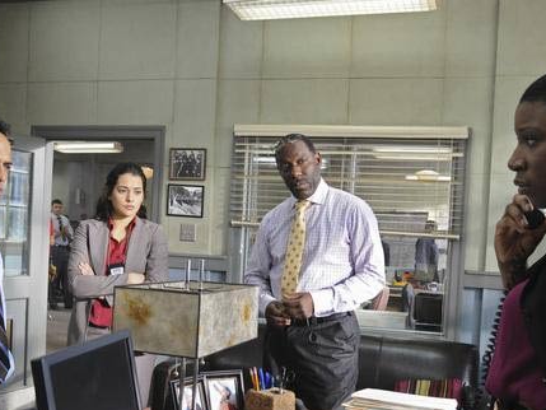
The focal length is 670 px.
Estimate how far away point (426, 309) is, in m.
5.051
